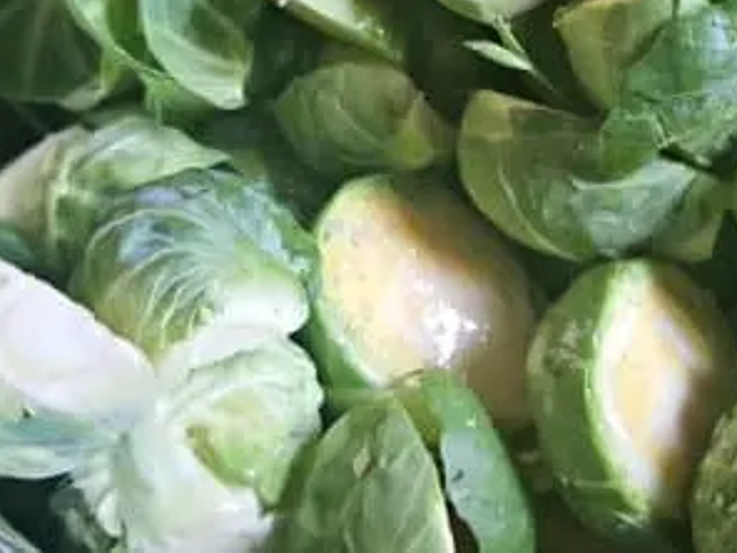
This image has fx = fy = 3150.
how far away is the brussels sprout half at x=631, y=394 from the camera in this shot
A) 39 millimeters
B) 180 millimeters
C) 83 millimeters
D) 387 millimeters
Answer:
D
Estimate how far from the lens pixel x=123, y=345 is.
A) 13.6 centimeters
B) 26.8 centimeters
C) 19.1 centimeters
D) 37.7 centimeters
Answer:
D
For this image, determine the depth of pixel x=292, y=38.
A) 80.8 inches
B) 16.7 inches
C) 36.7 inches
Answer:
B
